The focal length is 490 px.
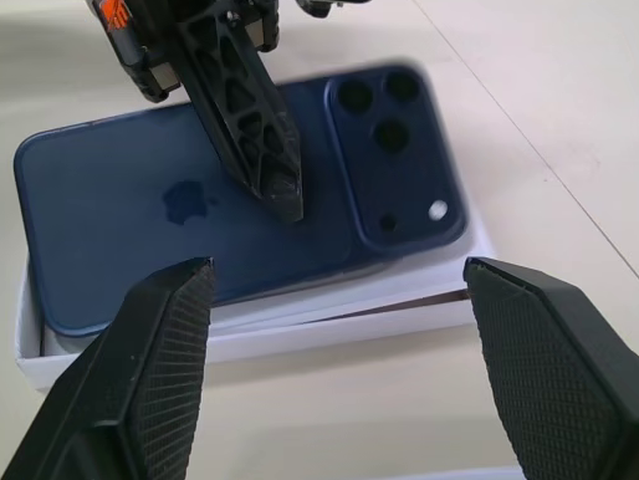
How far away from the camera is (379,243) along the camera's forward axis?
0.586 feet

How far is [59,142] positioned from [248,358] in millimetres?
104

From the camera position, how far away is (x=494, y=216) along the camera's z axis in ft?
0.81

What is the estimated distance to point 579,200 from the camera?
0.27 metres

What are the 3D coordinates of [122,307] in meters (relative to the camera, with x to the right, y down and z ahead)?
(-0.030, 0.010, 0.073)

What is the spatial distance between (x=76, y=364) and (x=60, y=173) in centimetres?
12.5

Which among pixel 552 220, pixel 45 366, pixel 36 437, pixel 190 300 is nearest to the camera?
pixel 36 437

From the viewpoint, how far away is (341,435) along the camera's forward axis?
0.17 m

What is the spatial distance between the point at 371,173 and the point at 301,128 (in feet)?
0.10

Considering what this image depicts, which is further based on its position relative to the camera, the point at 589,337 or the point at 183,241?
the point at 183,241

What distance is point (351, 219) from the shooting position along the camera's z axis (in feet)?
0.58

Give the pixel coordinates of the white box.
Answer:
[216,342]

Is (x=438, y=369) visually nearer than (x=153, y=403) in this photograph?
No

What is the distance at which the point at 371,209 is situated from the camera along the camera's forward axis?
0.586 feet

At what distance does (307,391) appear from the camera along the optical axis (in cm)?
17.8

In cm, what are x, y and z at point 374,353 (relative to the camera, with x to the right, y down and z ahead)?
(2.1, 4.4, 19.0)

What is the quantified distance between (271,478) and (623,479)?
121mm

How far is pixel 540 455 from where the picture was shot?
73mm
